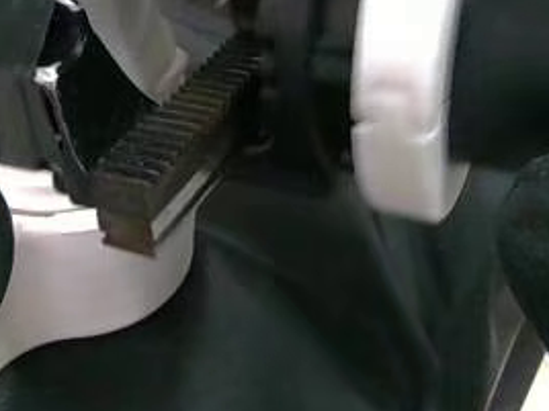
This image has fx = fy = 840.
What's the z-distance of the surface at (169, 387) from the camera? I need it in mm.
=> 165mm.
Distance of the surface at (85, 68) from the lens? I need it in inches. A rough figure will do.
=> 4in.
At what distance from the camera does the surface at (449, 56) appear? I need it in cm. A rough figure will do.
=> 10cm.
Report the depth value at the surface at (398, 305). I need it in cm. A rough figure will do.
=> 18cm.
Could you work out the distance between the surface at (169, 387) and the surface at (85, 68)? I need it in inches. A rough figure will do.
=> 3in.
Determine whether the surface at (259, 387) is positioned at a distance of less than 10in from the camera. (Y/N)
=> Y.
